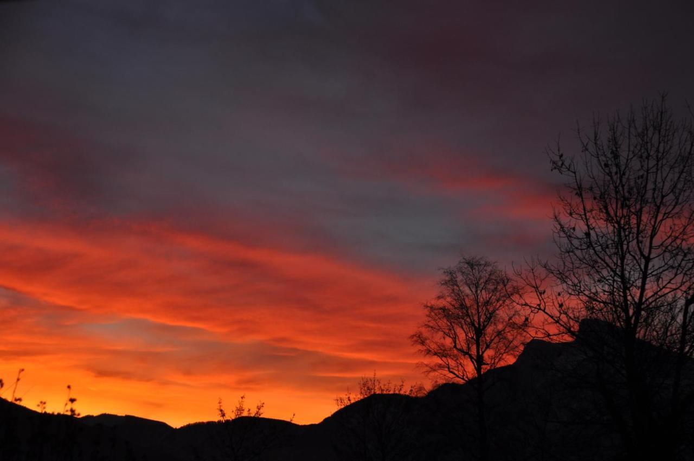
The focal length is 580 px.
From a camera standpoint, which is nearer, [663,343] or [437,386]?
[663,343]

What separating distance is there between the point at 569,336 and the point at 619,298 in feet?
6.06

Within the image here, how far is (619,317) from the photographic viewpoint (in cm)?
1568

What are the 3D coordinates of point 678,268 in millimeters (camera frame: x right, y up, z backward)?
(8807, -1017, -15398)

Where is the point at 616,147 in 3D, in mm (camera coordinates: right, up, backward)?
(7675, 2357, -16500)

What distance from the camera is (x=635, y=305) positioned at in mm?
15492

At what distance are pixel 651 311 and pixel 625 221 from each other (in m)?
2.50

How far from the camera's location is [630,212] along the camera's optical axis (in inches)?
629

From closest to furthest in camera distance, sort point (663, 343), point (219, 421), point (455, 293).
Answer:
1. point (663, 343)
2. point (455, 293)
3. point (219, 421)

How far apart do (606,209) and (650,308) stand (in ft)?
9.47

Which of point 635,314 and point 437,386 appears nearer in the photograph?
point 635,314

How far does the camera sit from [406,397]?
45594 mm

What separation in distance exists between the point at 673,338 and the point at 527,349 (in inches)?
202

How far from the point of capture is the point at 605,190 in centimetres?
1636

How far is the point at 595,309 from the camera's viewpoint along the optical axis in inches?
637

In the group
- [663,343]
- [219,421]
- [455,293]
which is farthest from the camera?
[219,421]

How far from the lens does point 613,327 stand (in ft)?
52.1

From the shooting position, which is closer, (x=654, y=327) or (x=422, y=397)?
(x=654, y=327)

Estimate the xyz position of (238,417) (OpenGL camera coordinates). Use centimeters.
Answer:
(-828, -1427, -4409)

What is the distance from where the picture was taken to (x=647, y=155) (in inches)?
630

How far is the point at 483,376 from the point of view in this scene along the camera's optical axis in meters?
32.2

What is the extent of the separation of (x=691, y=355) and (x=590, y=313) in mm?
2584

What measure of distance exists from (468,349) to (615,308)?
17.0 m
